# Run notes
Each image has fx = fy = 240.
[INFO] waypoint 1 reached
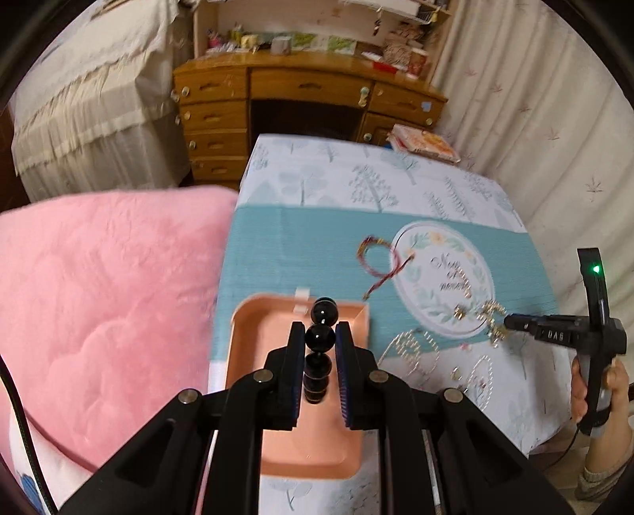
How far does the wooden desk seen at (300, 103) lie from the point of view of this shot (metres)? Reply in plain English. The camera sees the wooden desk seen at (300, 103) at a depth of 0.889 m.
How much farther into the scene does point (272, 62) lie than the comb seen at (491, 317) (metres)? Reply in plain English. The depth gap between the comb seen at (491, 317) and the farther point (272, 62) is 0.378 m.
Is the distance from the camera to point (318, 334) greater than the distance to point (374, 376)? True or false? True
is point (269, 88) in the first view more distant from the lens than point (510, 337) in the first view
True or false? True
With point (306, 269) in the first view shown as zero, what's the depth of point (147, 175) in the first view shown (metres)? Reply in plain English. The depth gap between point (306, 269) in the first view shown and the farther point (147, 175) in the first view shown is 0.637 m.
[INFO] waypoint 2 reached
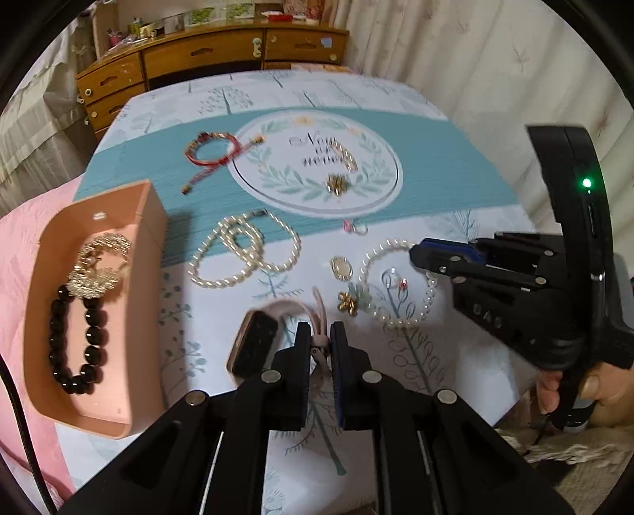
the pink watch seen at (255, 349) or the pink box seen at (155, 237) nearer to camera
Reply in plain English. In the depth comparison of the pink watch seen at (255, 349) and the pink box seen at (155, 237), the closer one is the pink watch.
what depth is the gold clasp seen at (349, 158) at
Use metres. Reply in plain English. The camera depth at the gold clasp seen at (349, 158) is 0.260 m.
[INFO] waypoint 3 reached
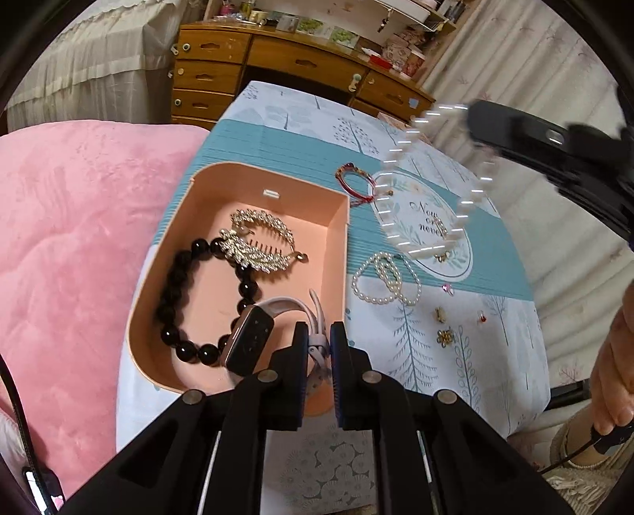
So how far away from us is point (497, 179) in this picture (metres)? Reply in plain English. Seen from the camera, point (497, 179) lies at a depth of 0.587 m.
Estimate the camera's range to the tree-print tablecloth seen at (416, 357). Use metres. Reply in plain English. From where the picture was taken, the tree-print tablecloth seen at (416, 357) is about 0.212 m away.
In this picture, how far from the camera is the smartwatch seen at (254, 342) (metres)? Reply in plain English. The camera sees the smartwatch seen at (254, 342) at a depth of 0.134 m.
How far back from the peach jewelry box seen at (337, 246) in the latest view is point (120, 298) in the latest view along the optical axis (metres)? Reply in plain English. The extra depth of point (120, 298) in the latest view over the peach jewelry box seen at (337, 246) in the latest view is 0.051 m.
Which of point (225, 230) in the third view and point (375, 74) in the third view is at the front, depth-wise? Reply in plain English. Comparing point (225, 230) in the third view with point (375, 74) in the third view, the nearer to the camera is point (225, 230) in the third view.
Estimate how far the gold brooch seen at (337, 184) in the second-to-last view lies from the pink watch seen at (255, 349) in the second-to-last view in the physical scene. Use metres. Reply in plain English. Straight-line distance, the pink watch seen at (255, 349) in the second-to-last view to the gold brooch seen at (337, 184) in the second-to-last view: 0.174 m.
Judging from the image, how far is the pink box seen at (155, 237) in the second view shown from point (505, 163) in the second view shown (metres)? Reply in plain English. Measured in 3D, the distance from the pink box seen at (155, 237) in the second view shown to point (505, 163) in the second view shown is 0.613 m.
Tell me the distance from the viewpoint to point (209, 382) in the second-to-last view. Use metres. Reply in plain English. In camera coordinates, point (209, 382) in the second-to-last view has a depth of 0.139 m.
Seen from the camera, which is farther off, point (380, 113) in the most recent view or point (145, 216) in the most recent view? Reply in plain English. Of point (380, 113) in the most recent view and point (145, 216) in the most recent view, the one with the larger depth is point (380, 113) in the most recent view.
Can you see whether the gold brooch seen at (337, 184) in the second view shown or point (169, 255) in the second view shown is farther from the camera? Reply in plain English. Of the gold brooch seen at (337, 184) in the second view shown and point (169, 255) in the second view shown, the one with the larger depth is the gold brooch seen at (337, 184) in the second view shown.
